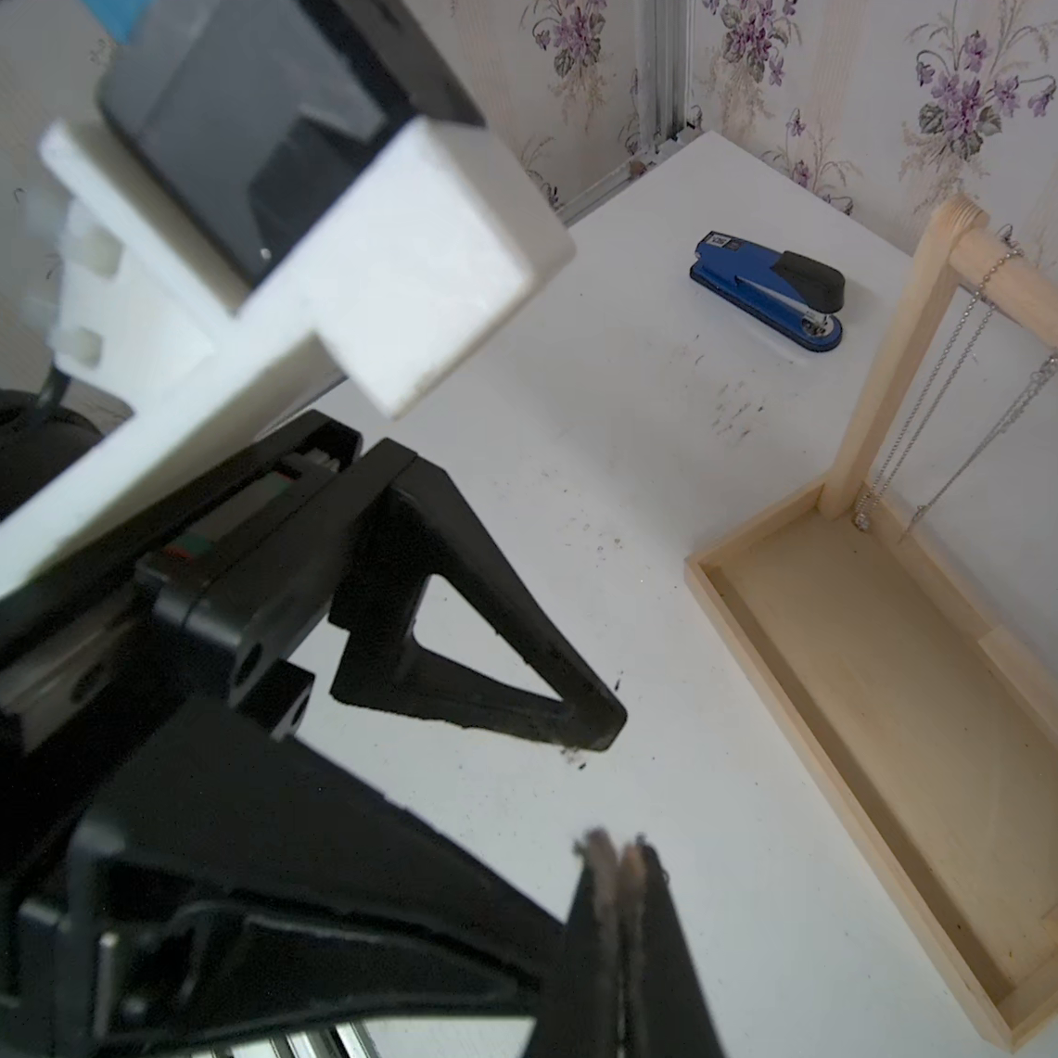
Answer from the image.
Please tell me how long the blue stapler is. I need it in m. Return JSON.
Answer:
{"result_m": 0.144}
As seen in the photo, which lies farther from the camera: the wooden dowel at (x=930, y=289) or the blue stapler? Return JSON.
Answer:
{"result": "blue stapler"}
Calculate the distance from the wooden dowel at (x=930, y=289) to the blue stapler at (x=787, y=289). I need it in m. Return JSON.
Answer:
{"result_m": 0.262}
